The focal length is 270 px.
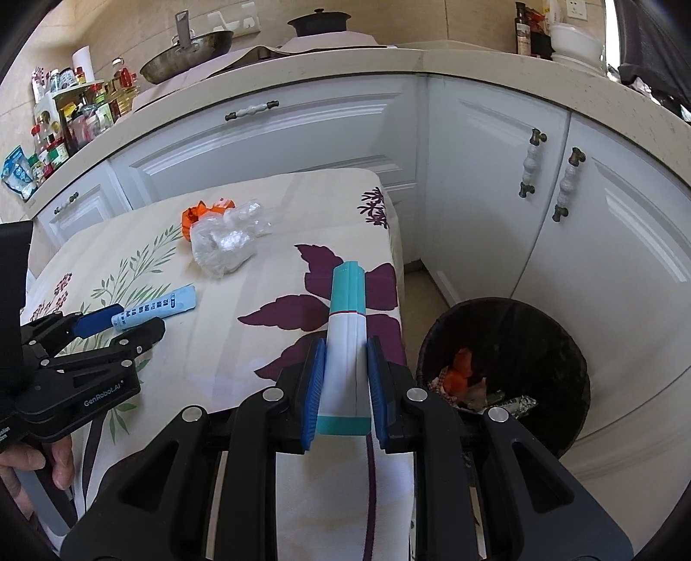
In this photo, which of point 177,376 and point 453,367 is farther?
point 453,367

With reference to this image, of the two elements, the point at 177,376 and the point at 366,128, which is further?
the point at 366,128

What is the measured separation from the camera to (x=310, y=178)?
1.045ft

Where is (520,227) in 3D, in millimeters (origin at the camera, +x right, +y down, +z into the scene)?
(313, -92, 400)

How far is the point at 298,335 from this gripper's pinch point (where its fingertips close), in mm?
42

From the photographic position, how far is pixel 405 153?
0.63 metres

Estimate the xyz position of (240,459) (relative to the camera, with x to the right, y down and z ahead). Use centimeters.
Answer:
(-2.6, 4.4, 5.0)

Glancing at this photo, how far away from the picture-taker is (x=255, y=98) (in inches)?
17.45

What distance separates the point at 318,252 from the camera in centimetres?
21.1

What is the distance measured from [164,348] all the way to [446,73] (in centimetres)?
63.0

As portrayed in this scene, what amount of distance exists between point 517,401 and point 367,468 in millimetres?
390

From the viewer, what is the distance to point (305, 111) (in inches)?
19.71

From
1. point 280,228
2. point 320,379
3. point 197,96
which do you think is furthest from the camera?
point 197,96

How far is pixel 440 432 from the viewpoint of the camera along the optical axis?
60 mm

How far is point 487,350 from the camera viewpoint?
0.40 m

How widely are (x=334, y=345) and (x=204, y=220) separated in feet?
0.52

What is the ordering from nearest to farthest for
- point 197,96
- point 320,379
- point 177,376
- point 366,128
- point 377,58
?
point 320,379 → point 177,376 → point 197,96 → point 377,58 → point 366,128

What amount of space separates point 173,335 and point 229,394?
73 mm

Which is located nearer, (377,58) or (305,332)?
(305,332)

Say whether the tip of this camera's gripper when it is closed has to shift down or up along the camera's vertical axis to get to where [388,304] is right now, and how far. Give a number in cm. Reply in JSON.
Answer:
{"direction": "up", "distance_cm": 2.0}

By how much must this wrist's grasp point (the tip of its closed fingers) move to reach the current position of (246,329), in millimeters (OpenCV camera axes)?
(-67, -3, 35)

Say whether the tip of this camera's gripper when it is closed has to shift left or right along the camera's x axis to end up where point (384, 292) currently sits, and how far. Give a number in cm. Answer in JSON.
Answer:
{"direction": "right", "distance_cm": 2.4}

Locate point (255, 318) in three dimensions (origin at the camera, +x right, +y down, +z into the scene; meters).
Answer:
(-0.061, 0.027, 0.170)

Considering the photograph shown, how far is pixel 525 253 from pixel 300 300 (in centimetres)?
42.8

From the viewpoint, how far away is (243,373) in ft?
0.46

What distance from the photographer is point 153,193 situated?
51.5 centimetres

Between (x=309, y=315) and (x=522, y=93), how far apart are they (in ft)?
1.45
